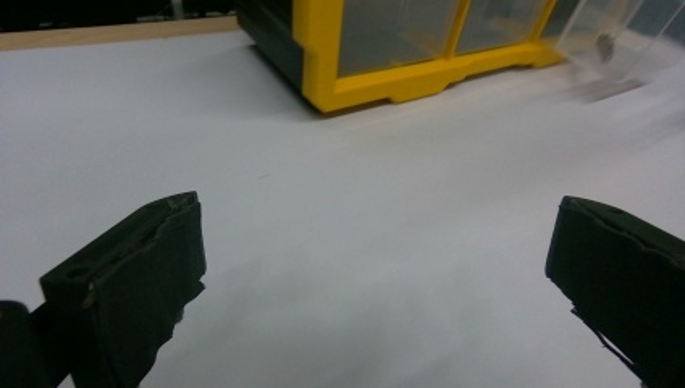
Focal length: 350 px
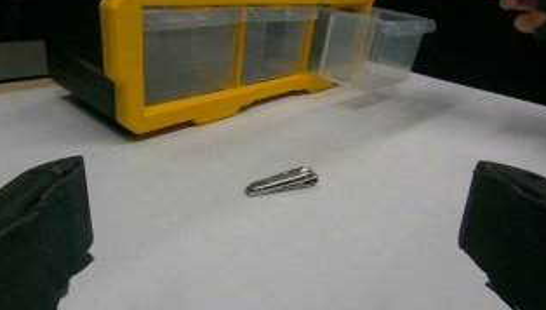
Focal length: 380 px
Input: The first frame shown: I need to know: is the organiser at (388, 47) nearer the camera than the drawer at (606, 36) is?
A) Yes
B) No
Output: A
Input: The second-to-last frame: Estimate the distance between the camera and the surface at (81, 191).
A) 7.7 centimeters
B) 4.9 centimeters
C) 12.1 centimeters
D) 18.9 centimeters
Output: D
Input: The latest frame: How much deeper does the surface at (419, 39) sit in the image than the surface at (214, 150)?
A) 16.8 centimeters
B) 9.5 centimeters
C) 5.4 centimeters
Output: A
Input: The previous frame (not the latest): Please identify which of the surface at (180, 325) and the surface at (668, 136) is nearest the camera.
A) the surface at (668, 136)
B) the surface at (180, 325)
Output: B
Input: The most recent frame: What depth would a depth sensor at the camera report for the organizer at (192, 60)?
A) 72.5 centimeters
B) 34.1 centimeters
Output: B
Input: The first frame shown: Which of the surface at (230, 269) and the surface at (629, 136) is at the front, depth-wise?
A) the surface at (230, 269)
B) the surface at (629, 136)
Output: A
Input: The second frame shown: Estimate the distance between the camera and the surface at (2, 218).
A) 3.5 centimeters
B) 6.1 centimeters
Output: B
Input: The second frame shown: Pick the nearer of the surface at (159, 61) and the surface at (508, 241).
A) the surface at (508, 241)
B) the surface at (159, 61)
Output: A
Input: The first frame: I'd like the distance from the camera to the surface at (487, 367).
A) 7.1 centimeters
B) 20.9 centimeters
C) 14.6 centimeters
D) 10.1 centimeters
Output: C
